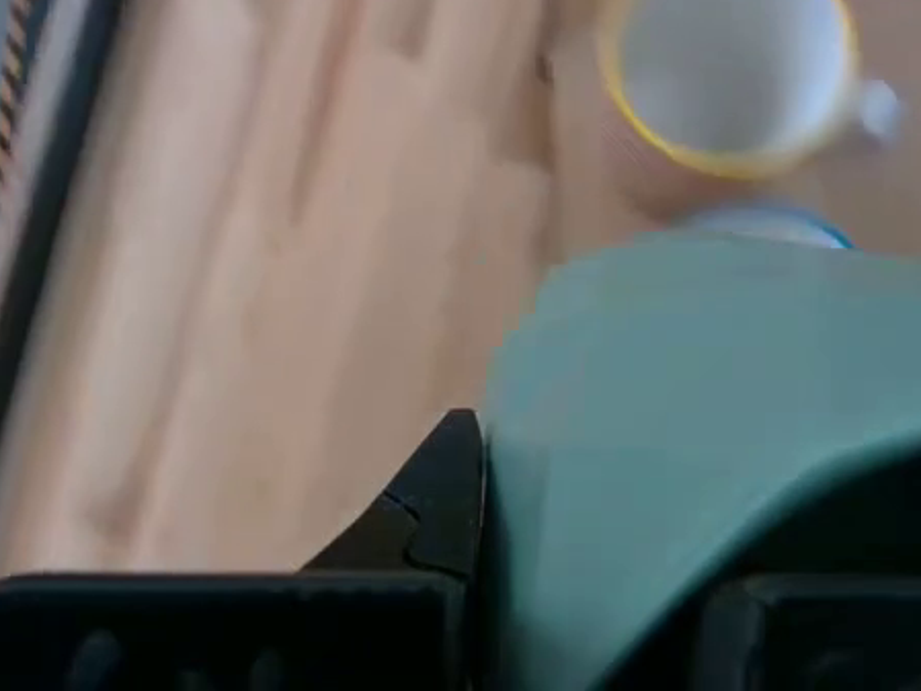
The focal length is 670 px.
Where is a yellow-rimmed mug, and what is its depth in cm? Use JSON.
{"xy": [739, 93], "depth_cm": 23.0}
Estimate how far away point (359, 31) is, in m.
0.395
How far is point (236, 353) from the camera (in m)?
0.395
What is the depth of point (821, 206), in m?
0.324
